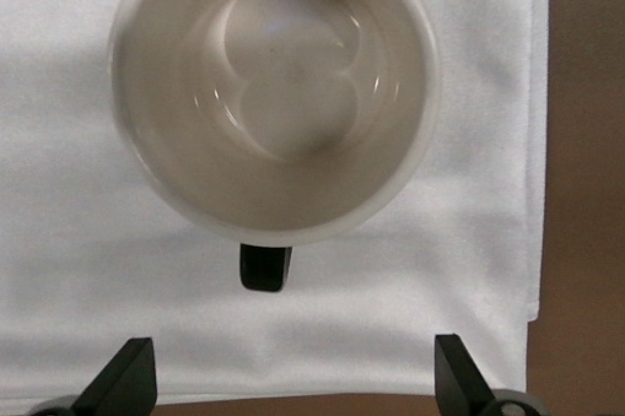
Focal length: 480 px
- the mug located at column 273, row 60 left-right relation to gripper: Left.
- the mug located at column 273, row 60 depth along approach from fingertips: 6 centimetres.
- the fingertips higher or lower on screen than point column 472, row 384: Higher.
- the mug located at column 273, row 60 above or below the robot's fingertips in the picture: Above.
